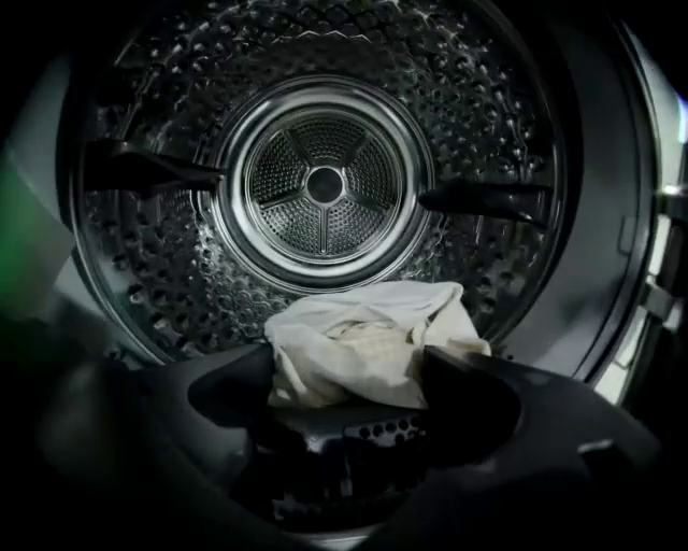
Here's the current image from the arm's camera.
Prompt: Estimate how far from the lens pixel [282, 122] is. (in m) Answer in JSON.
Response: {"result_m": 0.32}

